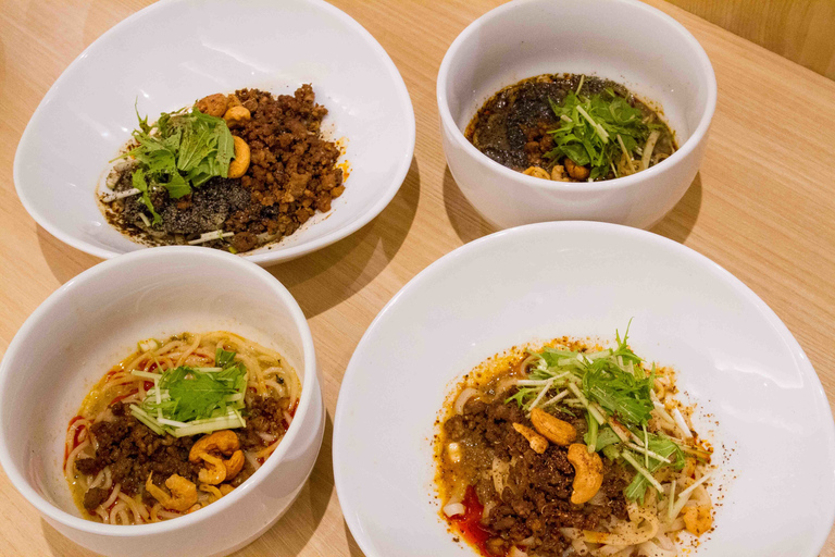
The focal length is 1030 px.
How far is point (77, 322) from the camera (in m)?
0.485
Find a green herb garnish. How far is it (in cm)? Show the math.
Pixel: (603, 405)
Endpoints: (534, 353), (680, 468)
Apparent span = sqrt((680 - 534)^2 + (468 - 353)^2) = 186 px
Real span ≈ 8.8 cm
Distance = focal length * real span / apparent span = 1030 * 8.8 / 186 = 48.7 cm
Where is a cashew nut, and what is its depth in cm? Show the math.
Pixel: (585, 473)
Endpoints: (581, 443), (586, 500)
Apparent span = sqrt((586 - 581)^2 + (500 - 443)^2) = 57 px
Real span ≈ 2.6 cm
Distance = focal length * real span / apparent span = 1030 * 2.6 / 57 = 47.0 cm
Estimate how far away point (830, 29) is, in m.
0.562
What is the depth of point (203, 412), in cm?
48.3
